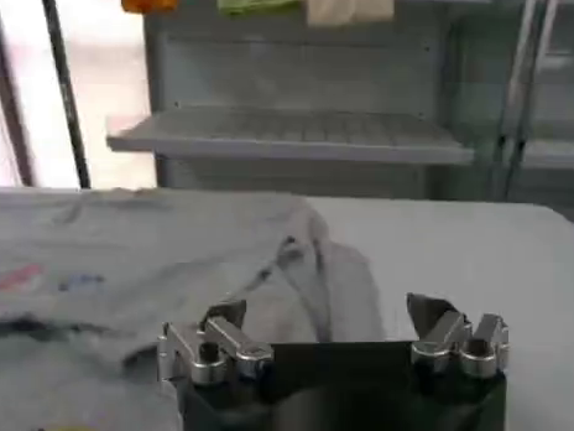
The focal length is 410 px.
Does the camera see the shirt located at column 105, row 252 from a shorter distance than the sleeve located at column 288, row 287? no
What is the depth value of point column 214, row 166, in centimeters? 141.4
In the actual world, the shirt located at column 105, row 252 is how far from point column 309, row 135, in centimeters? 76.6
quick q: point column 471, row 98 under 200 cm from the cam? yes
